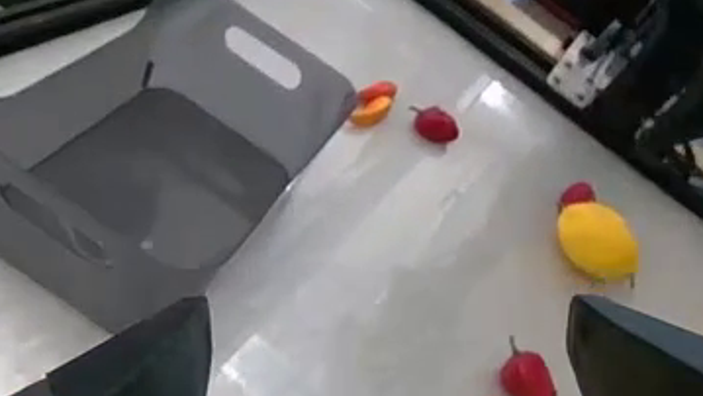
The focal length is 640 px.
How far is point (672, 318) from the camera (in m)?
0.525
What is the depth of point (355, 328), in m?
0.380
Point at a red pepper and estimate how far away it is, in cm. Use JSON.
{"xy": [523, 375], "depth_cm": 38.6}
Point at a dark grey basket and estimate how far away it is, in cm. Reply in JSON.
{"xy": [132, 161], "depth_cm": 38.7}
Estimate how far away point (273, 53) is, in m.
0.405
